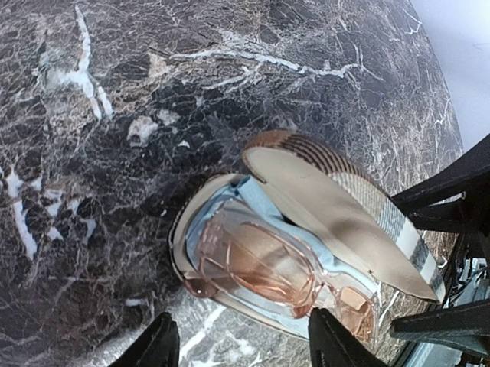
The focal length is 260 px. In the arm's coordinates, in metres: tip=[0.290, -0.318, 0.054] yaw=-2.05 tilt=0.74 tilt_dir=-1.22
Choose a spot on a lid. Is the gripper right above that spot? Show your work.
Lid: pixel (393, 248)
Where the gripper would land: (217, 305)
Error right in the image ≈ 0.044 m
Error up in the image ≈ 0.028 m
Image right, in the arm's axes = (cos(yaw), sin(yaw)) = (cos(-2.05), sin(-2.05)) = (-0.461, -0.887)
Image up, in the arm's axes = (-sin(yaw), cos(yaw)) = (0.887, -0.461)
Move = error right × image right + error up × image up = 0.044 × (-0.461, -0.887) + 0.028 × (0.887, -0.461) = (0.005, -0.052) m
Goal = tip + move = (0.290, -0.318) + (0.005, -0.052) = (0.295, -0.370) m
Length of the move = √(0.005² + (-0.052)²) = 0.052 m
Lined up (within 0.02 m)? 0.052 ≥ 0.02, so no
